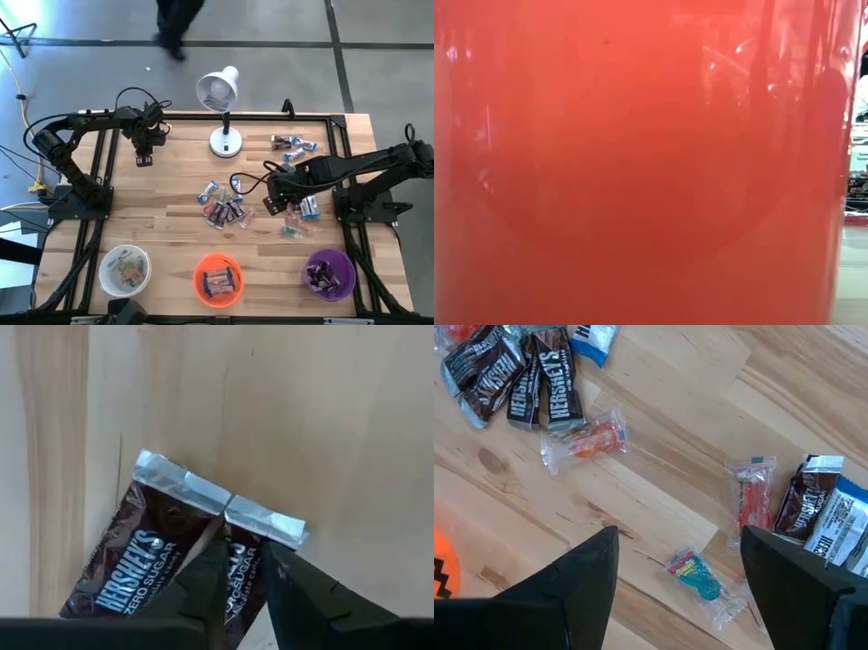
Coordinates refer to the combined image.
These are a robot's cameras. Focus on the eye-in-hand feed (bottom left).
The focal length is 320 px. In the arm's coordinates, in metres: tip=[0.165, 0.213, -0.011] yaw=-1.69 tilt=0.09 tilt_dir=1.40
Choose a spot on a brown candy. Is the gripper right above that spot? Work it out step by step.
Brown candy: at (239, 580)
Going straight down, the gripper lands at: (250, 557)
Gap right in the picture ≈ -0.004 m
Gap up in the picture ≈ -0.008 m
Picture right, in the arm's axes = (cos(yaw), sin(yaw)) = (cos(-1.69), sin(-1.69)) = (-0.119, -0.993)
Picture up, in the arm's axes = (-sin(yaw), cos(yaw)) = (0.993, -0.119)
Move = gap right · picture right + gap up · picture up = -0.004 · (-0.119, -0.993) + (-0.008) · (0.993, -0.119) = (-0.007, 0.005) m
New position = tip + move = (0.165, 0.213) + (-0.007, 0.005) = (0.158, 0.218) m
Length of the move = √((-0.007)² + 0.005²) = 0.009 m
Lined up (within 0.02 m)? 0.009 < 0.02, so yes
